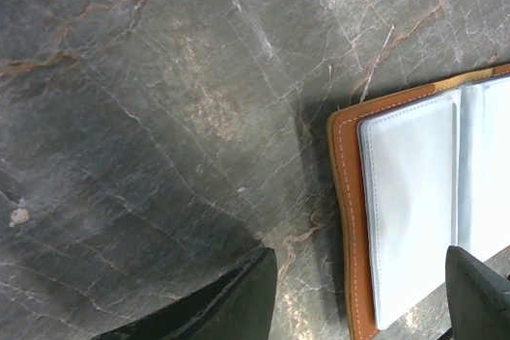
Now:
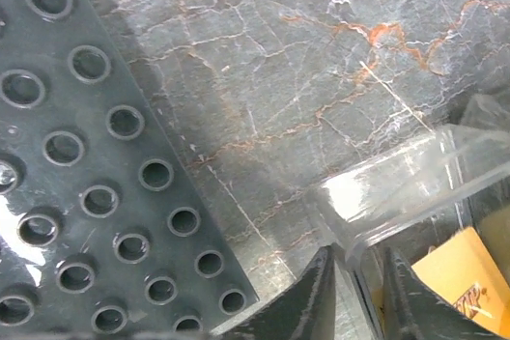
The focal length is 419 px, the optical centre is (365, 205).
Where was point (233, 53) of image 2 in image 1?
out of view
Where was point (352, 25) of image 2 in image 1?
out of view
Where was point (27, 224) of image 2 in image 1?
out of view
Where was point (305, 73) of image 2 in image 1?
out of view
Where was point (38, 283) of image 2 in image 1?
out of view
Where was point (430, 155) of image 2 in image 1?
out of view
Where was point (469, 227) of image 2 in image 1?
out of view
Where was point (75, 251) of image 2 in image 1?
out of view
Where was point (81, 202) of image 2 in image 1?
out of view
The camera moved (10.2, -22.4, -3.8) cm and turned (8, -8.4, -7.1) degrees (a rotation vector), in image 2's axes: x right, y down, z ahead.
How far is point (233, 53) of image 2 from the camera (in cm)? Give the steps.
In image 1: out of view, so can't triangulate
Depth by eye: about 14.2 cm
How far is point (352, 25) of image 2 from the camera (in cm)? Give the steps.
In image 1: out of view, so can't triangulate
Depth by eye: about 15.9 cm
